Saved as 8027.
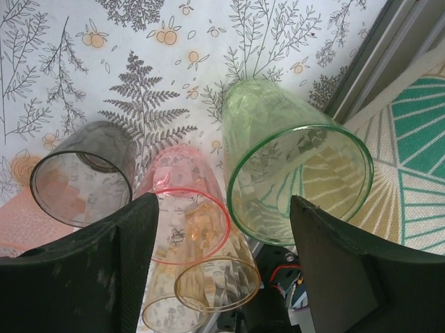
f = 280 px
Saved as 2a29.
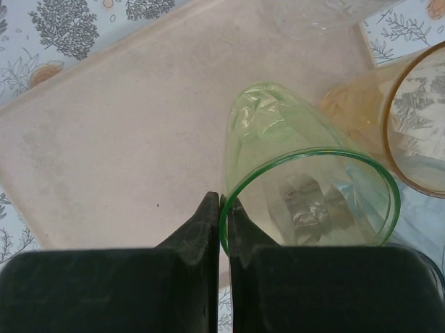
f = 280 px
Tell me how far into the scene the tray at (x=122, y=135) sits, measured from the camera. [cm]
28.3 centimeters
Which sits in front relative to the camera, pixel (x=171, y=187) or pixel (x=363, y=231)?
pixel (x=363, y=231)
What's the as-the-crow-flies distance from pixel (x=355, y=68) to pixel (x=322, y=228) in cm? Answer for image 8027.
22.3 centimeters
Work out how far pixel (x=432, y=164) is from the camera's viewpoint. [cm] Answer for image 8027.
19.4 centimeters
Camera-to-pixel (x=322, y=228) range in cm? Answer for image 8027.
9.8 centimeters
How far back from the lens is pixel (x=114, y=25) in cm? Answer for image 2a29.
26.3 centimeters
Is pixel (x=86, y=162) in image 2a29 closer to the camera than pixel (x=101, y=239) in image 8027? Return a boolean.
false
